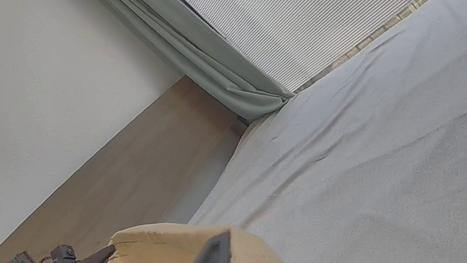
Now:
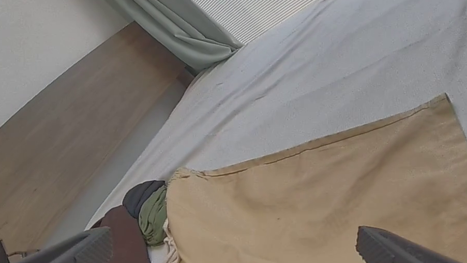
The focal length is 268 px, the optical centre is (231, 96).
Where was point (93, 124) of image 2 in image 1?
[152, 178]
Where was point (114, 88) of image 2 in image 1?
[170, 142]
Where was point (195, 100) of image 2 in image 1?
[250, 154]
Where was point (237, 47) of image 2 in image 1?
[288, 97]
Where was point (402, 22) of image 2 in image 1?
[455, 84]
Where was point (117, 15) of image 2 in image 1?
[169, 69]
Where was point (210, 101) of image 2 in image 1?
[267, 157]
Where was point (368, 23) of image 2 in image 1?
[422, 82]
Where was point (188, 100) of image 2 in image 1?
[243, 153]
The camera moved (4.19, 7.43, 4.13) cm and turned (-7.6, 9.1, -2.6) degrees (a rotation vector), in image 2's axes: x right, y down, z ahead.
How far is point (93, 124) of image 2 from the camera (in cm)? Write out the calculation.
In image 1: (152, 178)
Lens distortion: too large to triangulate
Depth by eye ≈ 104.5 cm
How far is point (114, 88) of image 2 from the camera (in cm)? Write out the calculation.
In image 1: (170, 142)
Lens distortion: too large to triangulate
Depth by eye ≈ 117.5 cm
